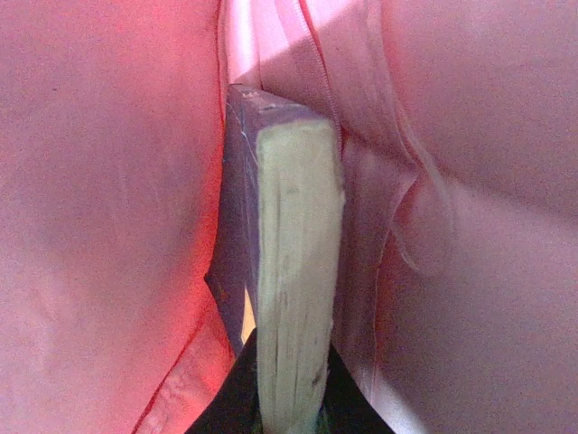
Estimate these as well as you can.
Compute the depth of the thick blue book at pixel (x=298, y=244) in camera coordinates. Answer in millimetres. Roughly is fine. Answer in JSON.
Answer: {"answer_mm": 55}
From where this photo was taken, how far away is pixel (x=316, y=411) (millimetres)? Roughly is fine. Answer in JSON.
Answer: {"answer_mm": 65}
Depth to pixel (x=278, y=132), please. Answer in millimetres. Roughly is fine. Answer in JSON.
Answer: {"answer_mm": 50}
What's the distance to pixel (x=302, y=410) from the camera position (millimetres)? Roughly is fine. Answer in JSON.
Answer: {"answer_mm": 64}
